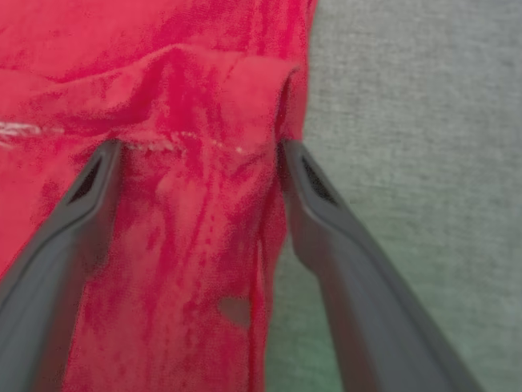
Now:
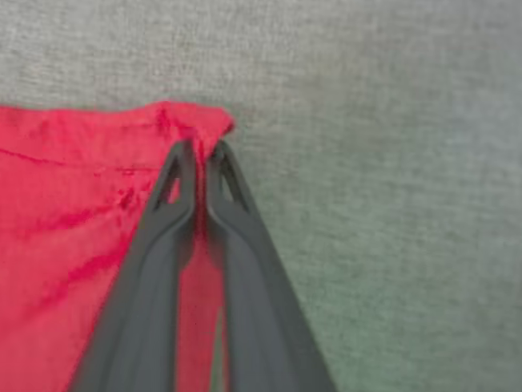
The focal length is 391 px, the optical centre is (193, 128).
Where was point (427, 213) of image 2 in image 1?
out of view
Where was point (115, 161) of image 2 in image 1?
out of view
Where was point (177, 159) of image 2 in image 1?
moved
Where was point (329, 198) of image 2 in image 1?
out of view
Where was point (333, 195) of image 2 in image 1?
out of view
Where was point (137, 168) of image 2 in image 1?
out of view
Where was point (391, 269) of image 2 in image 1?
out of view
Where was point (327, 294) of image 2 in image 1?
out of view
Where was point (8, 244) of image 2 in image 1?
out of view
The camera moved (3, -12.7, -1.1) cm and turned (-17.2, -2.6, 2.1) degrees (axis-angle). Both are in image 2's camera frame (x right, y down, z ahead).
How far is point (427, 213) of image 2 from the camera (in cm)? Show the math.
In image 1: out of view, so can't triangulate
Depth ≈ 10.5 cm
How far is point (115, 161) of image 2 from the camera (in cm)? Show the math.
In image 1: out of view, so can't triangulate
Depth ≈ 11.6 cm
